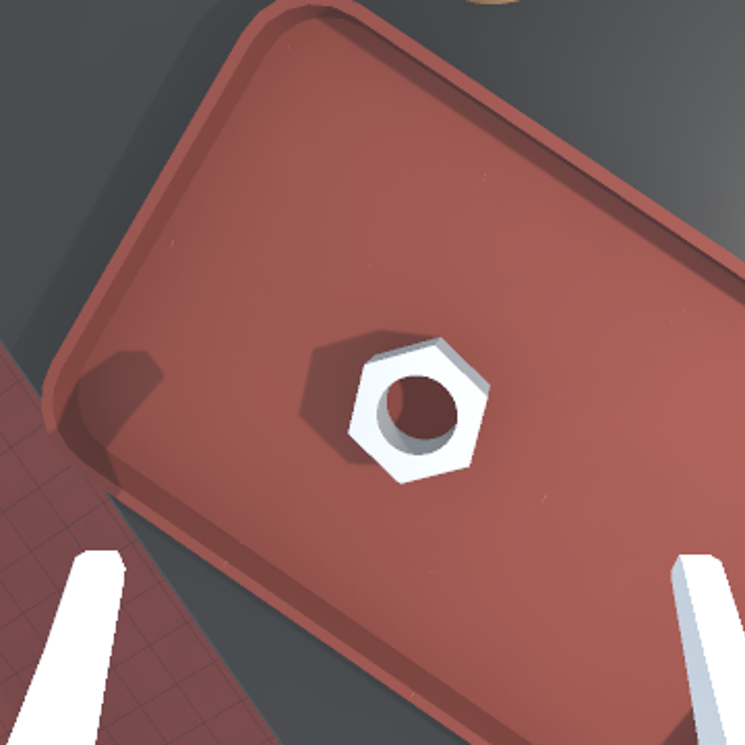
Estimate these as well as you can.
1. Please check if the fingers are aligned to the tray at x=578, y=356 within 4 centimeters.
No.
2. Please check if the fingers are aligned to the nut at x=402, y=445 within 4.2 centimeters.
No.
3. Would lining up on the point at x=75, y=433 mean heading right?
No.
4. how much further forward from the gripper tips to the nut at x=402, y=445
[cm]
About 7.6 centimeters.
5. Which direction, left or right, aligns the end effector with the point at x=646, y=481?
Right.
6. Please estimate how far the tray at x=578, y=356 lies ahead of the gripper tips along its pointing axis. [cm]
About 9.6 centimeters.
